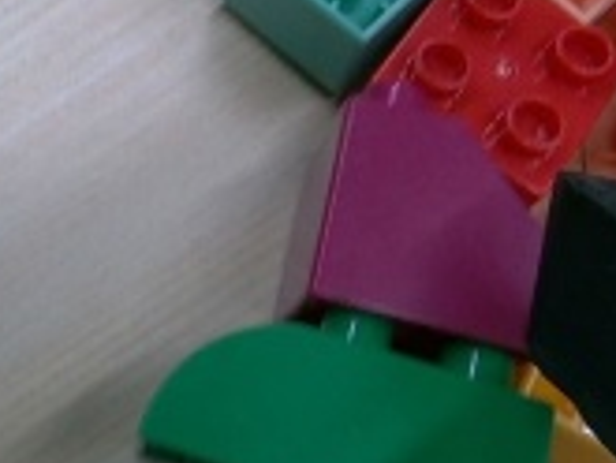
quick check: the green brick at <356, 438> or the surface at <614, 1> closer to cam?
the green brick at <356, 438>

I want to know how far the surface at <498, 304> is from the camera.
10.0 cm from the camera.

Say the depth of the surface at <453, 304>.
It's roughly 10.4 cm from the lens.

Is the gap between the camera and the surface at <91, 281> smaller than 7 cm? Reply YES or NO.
NO

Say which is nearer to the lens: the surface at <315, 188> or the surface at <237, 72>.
The surface at <315, 188> is in front.

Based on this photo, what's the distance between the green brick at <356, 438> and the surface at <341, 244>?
~2.4 cm

